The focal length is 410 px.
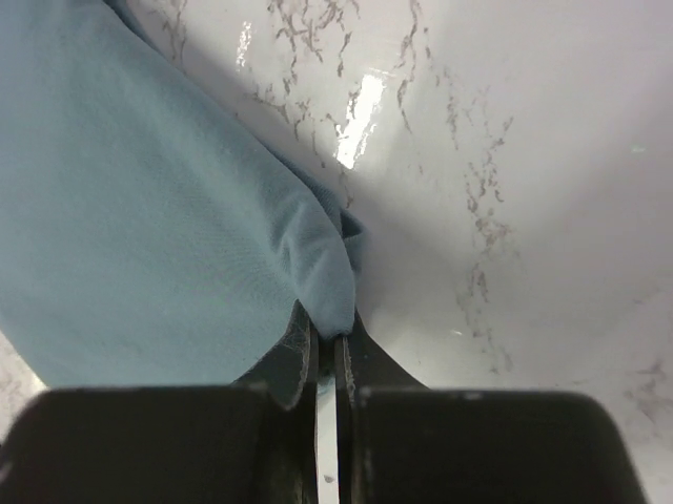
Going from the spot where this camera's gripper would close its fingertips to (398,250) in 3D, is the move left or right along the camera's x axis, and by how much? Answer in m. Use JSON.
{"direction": "right", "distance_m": 0.024}

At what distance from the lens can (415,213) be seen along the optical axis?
5.28 inches

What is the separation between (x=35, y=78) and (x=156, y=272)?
9.9 centimetres

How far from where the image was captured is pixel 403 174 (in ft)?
0.431

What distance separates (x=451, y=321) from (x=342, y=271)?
44 mm

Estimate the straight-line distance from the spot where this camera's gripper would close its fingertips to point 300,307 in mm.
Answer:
20

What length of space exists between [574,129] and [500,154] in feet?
0.063

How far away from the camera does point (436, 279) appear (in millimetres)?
139

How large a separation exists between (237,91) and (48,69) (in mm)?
89

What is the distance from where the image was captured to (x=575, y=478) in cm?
2.9

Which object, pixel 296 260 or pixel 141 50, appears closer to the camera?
pixel 296 260

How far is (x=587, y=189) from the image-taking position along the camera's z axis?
10.9cm

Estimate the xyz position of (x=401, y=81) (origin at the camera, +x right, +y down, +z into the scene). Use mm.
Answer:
(20, -51, 122)

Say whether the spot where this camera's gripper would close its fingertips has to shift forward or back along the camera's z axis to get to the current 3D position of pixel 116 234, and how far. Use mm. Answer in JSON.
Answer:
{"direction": "forward", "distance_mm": 35}

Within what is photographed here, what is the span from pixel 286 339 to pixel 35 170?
0.556 feet

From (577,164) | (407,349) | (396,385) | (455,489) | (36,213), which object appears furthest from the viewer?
(36,213)

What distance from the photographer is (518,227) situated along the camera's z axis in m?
0.121

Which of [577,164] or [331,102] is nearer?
[577,164]

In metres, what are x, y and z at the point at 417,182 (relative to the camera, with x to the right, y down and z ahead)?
(0.026, -0.022, 0.130)

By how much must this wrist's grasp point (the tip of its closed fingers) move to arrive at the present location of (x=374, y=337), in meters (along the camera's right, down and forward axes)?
(0.017, 0.012, 0.010)

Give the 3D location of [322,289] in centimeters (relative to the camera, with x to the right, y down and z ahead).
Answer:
(-0.4, 1.1, 12.4)

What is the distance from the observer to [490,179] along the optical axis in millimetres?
120

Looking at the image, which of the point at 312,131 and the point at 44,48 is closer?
the point at 312,131

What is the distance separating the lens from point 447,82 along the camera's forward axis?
0.381 feet

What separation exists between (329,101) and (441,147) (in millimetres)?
40

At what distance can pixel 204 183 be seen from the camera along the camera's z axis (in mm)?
156

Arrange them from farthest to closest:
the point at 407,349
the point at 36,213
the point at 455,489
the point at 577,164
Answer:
the point at 36,213
the point at 407,349
the point at 577,164
the point at 455,489
